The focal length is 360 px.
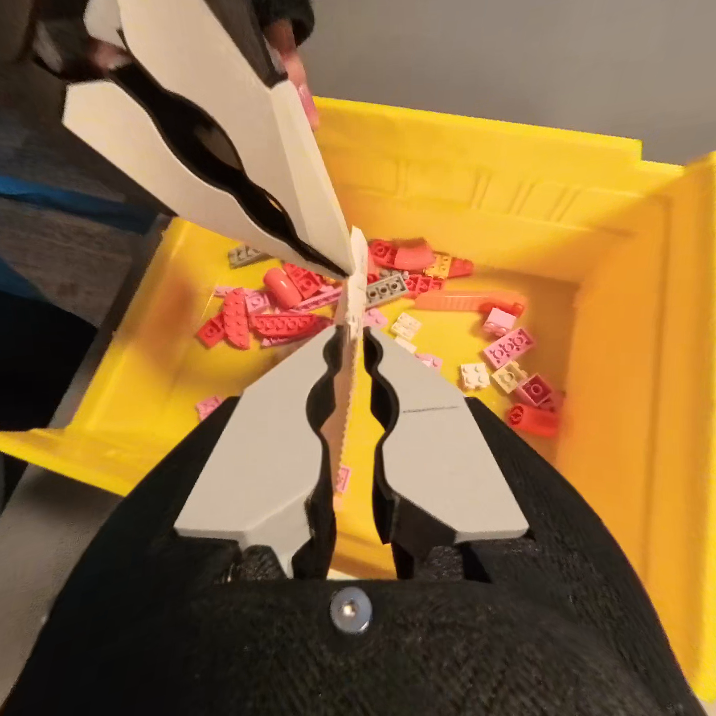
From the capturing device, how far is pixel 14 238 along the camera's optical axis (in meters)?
1.185

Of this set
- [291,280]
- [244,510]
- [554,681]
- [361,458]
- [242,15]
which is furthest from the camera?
[291,280]

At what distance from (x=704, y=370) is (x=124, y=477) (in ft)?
0.766

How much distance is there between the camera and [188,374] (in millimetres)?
259

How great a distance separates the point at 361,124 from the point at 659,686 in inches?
8.99

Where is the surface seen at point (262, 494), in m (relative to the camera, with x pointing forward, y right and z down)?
(0.070, -0.019, 0.027)

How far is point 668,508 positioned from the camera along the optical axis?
13.6 centimetres

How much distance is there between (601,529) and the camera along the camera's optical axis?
6.4cm

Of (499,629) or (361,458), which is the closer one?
(499,629)

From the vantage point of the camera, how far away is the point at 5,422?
1.145 ft

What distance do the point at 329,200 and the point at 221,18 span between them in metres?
0.051

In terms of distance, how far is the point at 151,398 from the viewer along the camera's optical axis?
9.48 inches

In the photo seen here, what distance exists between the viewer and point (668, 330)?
0.162 metres

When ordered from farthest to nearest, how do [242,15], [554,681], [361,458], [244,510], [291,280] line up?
[291,280]
[361,458]
[242,15]
[244,510]
[554,681]

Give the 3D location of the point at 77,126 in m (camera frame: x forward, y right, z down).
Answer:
(0.114, -0.089, -0.073)

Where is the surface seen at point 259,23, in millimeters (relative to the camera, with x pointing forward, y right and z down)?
(104, -28, -96)

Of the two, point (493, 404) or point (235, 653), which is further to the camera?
point (493, 404)

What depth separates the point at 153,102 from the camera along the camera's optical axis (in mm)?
110

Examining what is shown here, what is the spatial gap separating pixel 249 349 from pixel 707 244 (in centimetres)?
25.6

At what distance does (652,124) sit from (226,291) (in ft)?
1.193

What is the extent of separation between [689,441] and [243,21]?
197 mm

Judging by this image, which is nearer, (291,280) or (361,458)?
(361,458)

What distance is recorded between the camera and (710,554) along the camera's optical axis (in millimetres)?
118
